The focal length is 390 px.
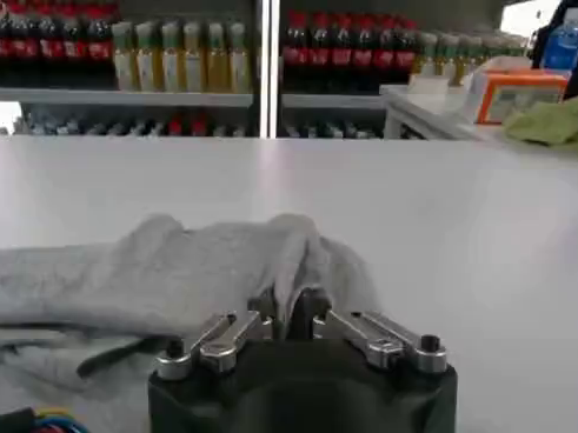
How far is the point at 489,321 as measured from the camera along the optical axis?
0.815 ft

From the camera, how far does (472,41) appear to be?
1291 millimetres

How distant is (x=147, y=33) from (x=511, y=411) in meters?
1.319

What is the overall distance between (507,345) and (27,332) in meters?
0.279

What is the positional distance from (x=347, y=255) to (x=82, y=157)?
360 millimetres

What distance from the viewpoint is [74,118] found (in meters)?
1.426

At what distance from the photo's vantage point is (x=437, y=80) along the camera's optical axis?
1025mm

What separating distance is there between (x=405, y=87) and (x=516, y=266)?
91.4cm

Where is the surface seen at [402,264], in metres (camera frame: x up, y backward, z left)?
(-0.037, -0.302, -0.087)

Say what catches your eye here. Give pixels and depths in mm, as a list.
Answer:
- shirt (134, 288): 249 mm

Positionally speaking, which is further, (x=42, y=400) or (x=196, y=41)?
(x=196, y=41)

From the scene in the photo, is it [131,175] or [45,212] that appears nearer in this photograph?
[45,212]

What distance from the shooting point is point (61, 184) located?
398 mm

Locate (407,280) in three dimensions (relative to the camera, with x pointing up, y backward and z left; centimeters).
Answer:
(-4.6, -28.3, -8.6)

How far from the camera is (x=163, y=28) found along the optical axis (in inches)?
47.31

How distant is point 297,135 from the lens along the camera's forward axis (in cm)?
138.9

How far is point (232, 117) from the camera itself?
1.479m

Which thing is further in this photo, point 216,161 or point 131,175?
point 216,161
